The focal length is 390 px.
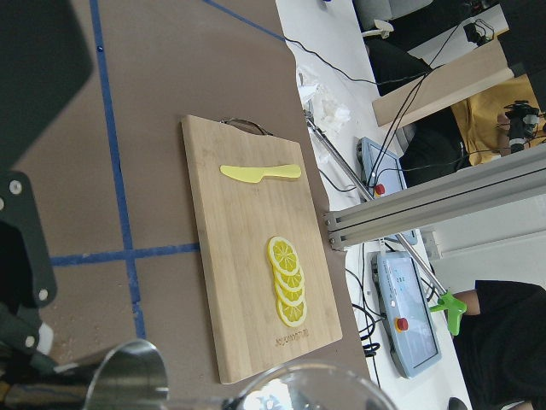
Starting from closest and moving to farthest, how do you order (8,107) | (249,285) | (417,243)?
(8,107) < (249,285) < (417,243)

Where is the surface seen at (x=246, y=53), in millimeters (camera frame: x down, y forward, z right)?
(-258, 678, -47)

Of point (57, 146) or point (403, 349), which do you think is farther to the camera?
point (403, 349)

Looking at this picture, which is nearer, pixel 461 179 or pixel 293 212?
pixel 461 179

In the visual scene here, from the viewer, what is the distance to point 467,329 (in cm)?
148.3

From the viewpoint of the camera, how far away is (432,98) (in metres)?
1.197

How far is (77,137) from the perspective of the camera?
406 mm

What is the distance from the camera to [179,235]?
18.25 inches

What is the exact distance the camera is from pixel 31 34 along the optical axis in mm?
401

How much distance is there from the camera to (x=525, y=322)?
1376 millimetres

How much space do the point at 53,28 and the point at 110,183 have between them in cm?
17.8

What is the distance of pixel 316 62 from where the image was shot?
1.103 metres

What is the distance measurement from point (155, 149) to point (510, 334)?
4.735 feet

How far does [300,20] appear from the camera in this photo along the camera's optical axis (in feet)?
3.647

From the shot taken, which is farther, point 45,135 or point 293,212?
point 293,212

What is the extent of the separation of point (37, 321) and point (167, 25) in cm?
48.9

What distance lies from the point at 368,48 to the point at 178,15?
106.0 cm

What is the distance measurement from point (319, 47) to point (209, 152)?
776 millimetres

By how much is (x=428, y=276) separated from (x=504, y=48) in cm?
65.4

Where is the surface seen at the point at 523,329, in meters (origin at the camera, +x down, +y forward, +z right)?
(0.439, 1.375, 0.872)

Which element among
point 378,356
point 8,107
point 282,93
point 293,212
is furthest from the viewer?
point 378,356

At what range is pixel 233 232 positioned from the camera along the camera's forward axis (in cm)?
50.5

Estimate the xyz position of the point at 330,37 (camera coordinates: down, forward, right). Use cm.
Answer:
(-51.9, 122.9, 17.6)
